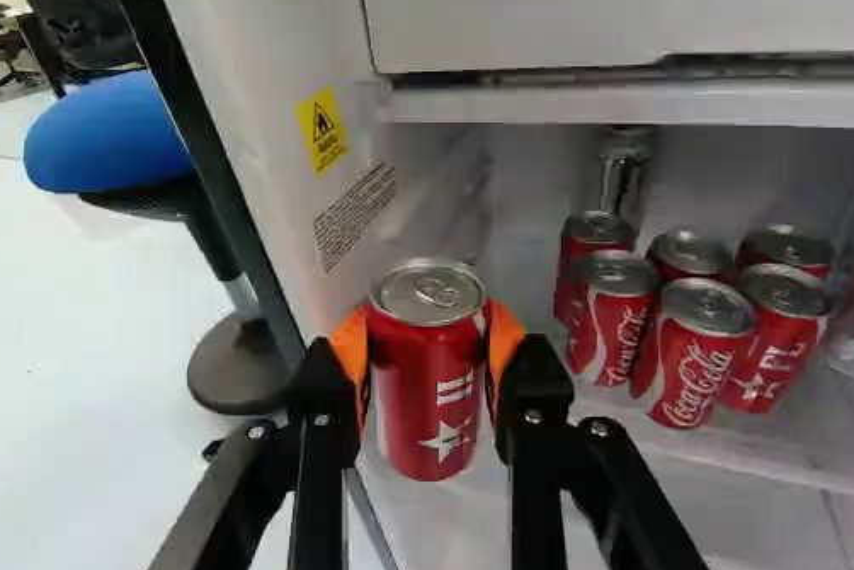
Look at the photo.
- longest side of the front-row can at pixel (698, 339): 11.0 centimeters.
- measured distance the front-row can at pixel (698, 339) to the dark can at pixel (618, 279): 6.1 centimeters.
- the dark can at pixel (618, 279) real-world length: 10.8 centimeters.
